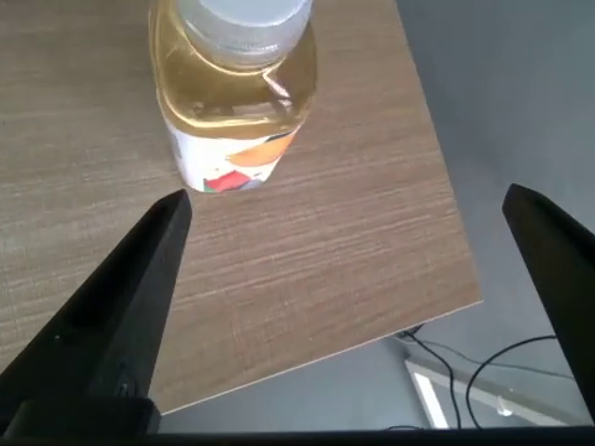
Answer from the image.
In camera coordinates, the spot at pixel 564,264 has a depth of 8.9 cm.
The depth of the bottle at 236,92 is 13.5 cm.
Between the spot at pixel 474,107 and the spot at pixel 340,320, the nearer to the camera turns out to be the spot at pixel 340,320.
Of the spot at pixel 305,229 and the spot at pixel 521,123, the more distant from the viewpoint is the spot at pixel 521,123.
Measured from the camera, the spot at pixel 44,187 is 24.9 cm away.
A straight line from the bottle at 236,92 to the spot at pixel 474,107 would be 133.4 cm long.
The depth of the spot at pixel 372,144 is 30.4 cm.
